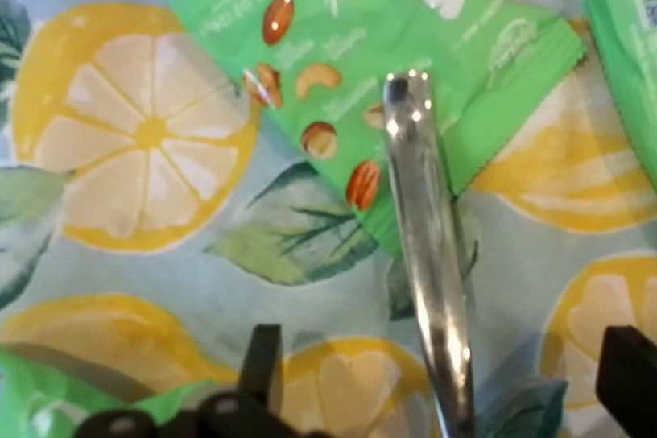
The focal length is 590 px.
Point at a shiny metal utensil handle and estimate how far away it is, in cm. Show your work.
Position in the image: (420, 192)
Endpoints: (409, 277), (459, 269)
Size in pixels = √((459 − 409)² + (277 − 269)²) = 51 px
Physical size ≈ 1.5 cm
Depth = focal length × physical size / size in pixels = 590 × 1.5 / 51 = 17.4 cm
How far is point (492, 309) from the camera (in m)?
0.18
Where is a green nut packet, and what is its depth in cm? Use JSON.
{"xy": [12, 405], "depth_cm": 14.8}
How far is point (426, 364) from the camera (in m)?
0.17
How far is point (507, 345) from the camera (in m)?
0.18
